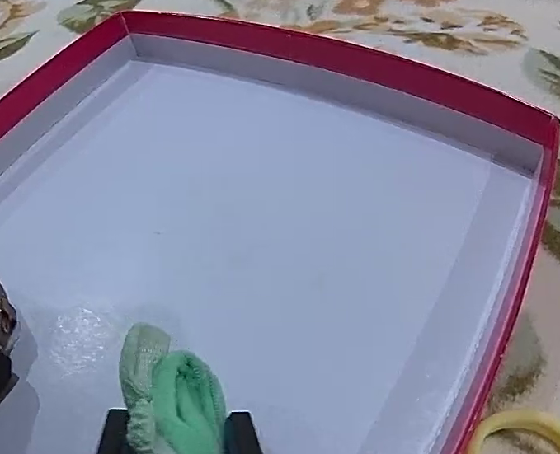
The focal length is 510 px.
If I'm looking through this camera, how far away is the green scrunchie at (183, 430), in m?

~0.100 m.

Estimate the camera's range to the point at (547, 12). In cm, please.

~26.2 cm.

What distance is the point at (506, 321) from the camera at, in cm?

~11.4 cm.

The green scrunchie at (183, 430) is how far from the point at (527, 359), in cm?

~10.3 cm.

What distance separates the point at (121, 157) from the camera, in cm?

~20.3 cm.

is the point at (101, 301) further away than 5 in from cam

Yes.

